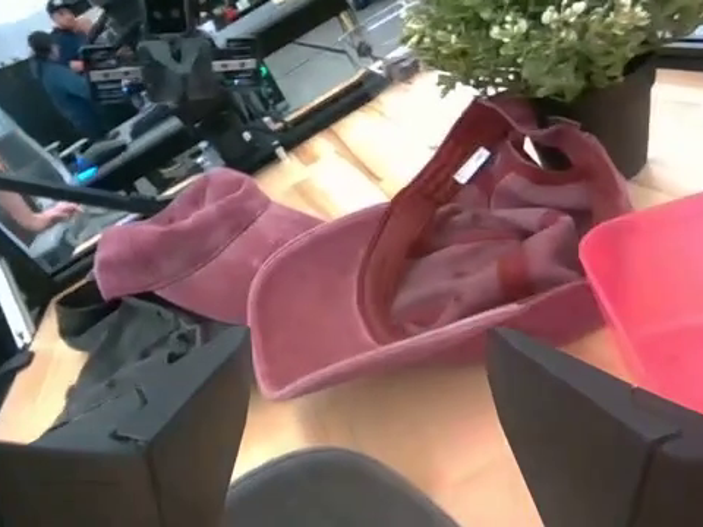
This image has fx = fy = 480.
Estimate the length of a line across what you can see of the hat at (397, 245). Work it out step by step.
Actual size ≈ 22.4 cm
Edge pixels: (258, 273), (628, 201)
Apparent size = √((628 - 258)² + (273 - 201)²) = 377 px
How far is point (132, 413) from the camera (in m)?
0.064
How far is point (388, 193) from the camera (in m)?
0.467
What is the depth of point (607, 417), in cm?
6.8
